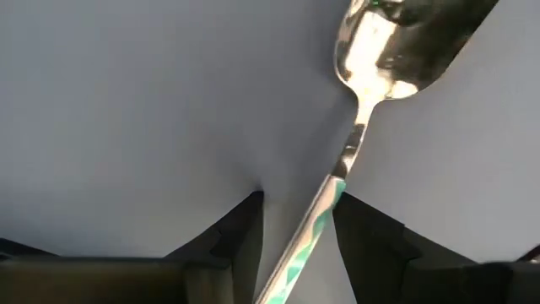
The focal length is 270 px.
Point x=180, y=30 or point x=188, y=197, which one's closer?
point x=180, y=30
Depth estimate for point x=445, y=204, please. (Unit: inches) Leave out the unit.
4.4
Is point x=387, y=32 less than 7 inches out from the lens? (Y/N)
Y
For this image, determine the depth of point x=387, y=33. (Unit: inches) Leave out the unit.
3.0
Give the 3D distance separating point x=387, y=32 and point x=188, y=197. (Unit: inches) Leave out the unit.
3.4
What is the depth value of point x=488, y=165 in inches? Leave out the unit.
4.0
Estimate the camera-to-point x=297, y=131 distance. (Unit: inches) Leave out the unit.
3.6
